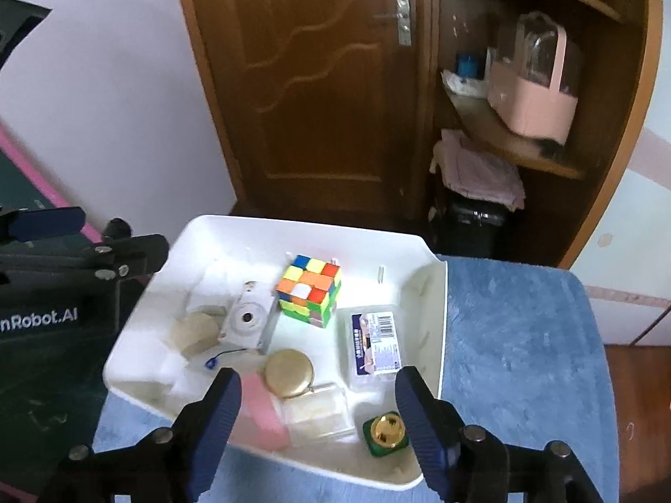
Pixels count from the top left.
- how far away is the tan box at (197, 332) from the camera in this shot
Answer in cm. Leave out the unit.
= 34.4
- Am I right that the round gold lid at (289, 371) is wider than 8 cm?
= No
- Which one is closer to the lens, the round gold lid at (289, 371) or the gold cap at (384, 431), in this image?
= gold cap
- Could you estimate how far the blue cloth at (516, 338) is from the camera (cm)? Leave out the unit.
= 31.9
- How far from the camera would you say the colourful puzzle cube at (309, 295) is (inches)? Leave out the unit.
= 12.6
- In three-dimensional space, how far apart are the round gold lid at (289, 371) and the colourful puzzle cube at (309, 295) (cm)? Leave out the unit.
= 8.2
